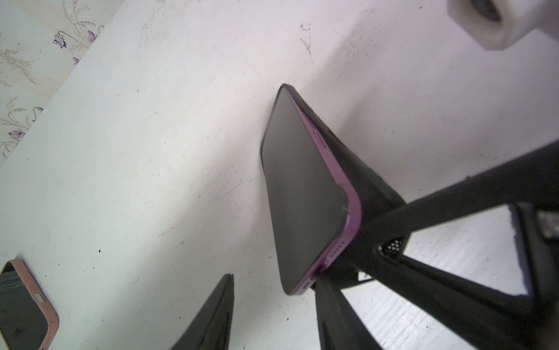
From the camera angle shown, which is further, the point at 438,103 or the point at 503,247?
the point at 438,103

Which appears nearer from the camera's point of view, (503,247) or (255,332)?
(503,247)

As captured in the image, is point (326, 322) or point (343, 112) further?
point (343, 112)

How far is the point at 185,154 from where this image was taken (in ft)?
0.832

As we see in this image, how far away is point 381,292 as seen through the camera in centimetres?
16.3

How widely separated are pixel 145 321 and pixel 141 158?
0.621ft

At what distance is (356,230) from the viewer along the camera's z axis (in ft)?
0.270

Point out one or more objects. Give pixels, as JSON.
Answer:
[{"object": "purple phone", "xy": [299, 187]}, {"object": "black phone case", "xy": [351, 169]}]

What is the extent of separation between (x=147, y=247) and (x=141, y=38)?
12.51 inches

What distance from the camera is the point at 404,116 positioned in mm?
184

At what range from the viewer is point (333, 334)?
0.229ft

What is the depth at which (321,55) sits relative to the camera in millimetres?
222

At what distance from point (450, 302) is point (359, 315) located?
122mm

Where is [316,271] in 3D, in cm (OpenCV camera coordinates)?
(2.0, 4.6, 9.9)

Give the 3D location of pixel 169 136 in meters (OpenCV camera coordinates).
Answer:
(-0.145, -0.046, 0.268)

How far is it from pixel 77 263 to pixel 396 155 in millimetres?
421

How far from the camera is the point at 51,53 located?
1.214 ft

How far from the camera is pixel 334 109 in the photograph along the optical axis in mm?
205
